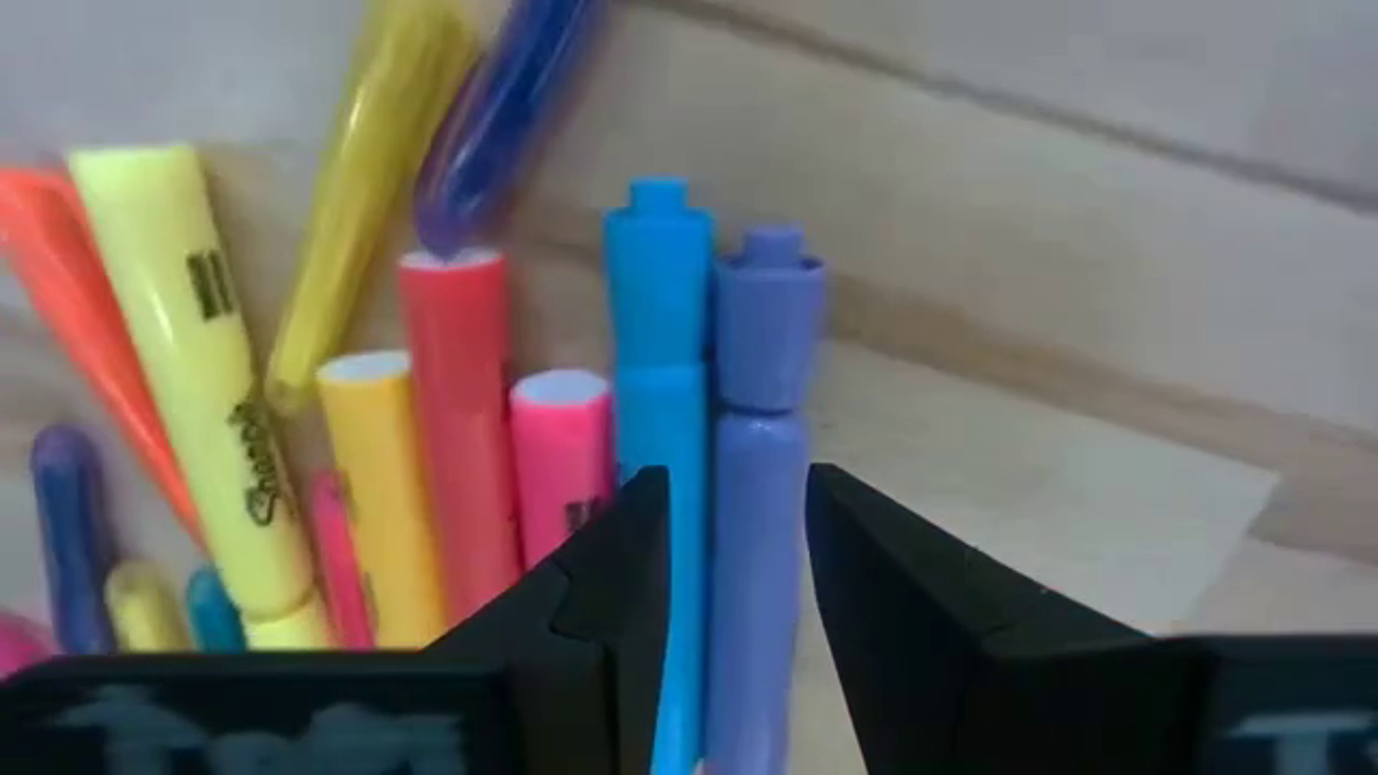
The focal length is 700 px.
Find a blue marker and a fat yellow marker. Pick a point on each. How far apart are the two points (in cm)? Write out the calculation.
Blue marker: at (657, 233), depth ≈ 10.5 cm
Fat yellow marker: at (145, 614), depth ≈ 16.4 cm
Gap in the image plane ≈ 14.6 cm
Depth gap = 16.4 - 10.5 = 5.9 cm
Straight-line distance = sqrt(gap in the image plane^2 + depth gap^2) = sqrt(14.6^2 + 5.9^2) = 15.7 cm
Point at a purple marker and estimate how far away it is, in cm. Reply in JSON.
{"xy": [771, 287], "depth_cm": 10.5}
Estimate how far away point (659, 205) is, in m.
0.108
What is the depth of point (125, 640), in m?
0.167
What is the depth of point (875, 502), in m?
0.093
